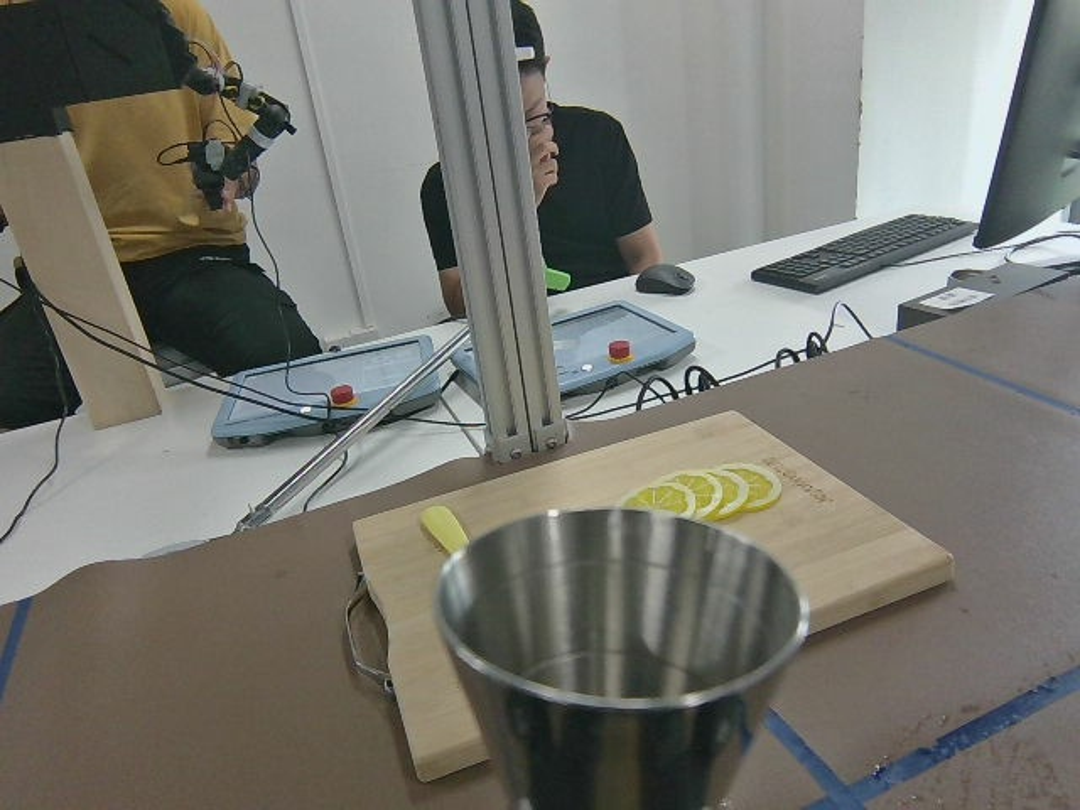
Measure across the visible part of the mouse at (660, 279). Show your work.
Physical size ≈ 9.8 cm
Opposite edges: (637, 279), (694, 279)
Apparent size = 694 - 637 = 57 px
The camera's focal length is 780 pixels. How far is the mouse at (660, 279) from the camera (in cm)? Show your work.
Distance from the camera = focal length × physical size / apparent size = 780 × 9.8 / 57 = 134.1 cm
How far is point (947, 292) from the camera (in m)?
0.994
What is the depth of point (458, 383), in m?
1.106
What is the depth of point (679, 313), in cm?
124.1
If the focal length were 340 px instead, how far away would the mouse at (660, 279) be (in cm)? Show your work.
Distance from the camera = focal length × physical size / apparent size = 340 × 9.8 / 57 = 58.5 cm
